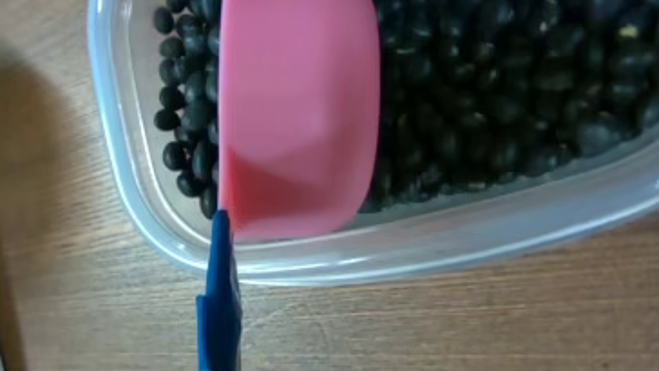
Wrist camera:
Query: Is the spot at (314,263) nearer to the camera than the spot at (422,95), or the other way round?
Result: spot at (314,263)
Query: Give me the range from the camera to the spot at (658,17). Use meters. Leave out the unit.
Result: 0.152
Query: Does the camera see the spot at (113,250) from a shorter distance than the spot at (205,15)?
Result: no
